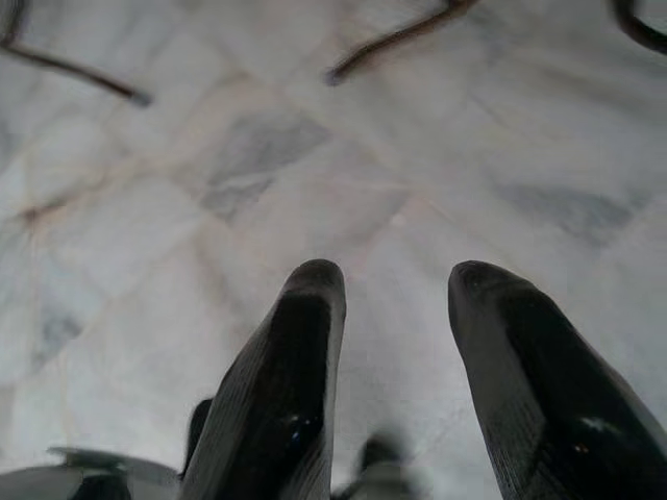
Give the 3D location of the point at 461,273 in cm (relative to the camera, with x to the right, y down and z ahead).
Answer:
(3.3, 0.7, 10.7)

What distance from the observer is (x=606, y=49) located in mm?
825

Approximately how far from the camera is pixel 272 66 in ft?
2.734

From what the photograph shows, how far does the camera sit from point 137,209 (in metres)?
0.807

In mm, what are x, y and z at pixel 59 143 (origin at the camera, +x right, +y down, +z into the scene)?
(-567, -215, 863)

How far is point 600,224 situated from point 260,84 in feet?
2.195

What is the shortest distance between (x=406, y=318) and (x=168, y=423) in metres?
0.423

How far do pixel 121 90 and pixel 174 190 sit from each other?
0.224 m

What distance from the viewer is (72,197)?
32.77 inches

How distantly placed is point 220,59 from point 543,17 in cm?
65.8

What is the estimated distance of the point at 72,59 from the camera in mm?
907

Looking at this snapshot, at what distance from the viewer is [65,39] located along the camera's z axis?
92.5 centimetres

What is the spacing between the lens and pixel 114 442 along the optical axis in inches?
27.10

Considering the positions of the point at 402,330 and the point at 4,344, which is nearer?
the point at 402,330

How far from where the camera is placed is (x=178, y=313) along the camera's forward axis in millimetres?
734

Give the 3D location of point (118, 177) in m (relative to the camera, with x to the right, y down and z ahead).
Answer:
(-0.426, -0.138, 0.827)

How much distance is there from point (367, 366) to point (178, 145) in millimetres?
553

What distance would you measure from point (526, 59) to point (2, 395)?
116.4 centimetres

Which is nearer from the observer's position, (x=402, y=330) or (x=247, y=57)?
(x=402, y=330)

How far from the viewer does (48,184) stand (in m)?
0.845

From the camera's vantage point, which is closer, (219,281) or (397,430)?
(397,430)
